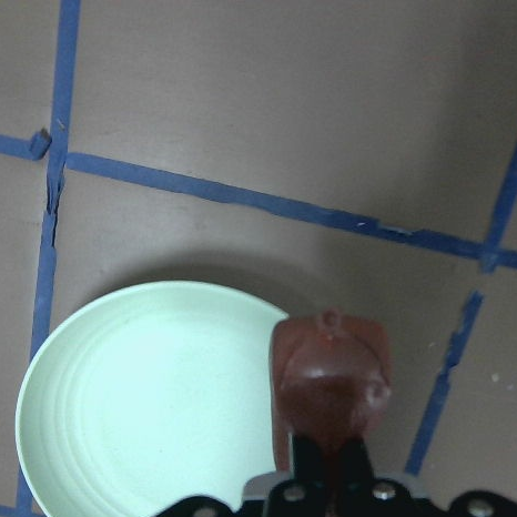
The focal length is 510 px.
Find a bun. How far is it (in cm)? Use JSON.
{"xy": [331, 372], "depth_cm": 13.9}
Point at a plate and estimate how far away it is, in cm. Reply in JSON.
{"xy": [149, 412], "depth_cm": 31.2}
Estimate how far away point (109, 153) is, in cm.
27.4
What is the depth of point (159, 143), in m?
0.271
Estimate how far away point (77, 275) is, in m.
0.295
